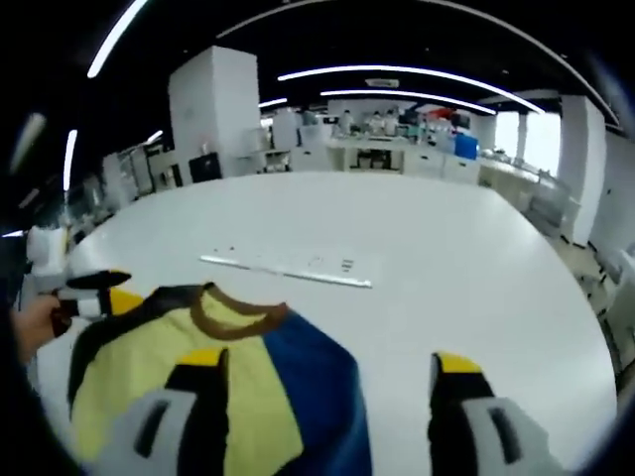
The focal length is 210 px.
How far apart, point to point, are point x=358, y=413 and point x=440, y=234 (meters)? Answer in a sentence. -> The distance from point x=358, y=413 to point x=440, y=234 is 0.33 m.
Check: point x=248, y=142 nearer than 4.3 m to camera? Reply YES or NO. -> YES
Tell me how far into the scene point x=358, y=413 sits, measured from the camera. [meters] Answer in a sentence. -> The camera is separated from point x=358, y=413 by 0.13 m.
